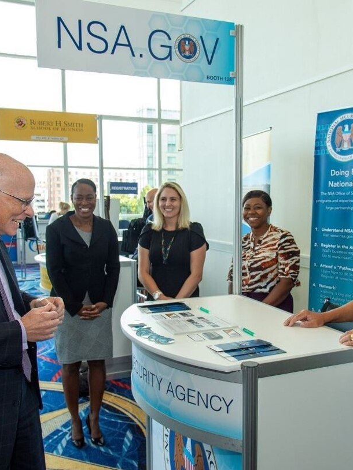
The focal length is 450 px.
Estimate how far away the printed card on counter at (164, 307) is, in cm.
219.3
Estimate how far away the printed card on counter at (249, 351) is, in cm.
152.9
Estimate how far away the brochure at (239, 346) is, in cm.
159.1
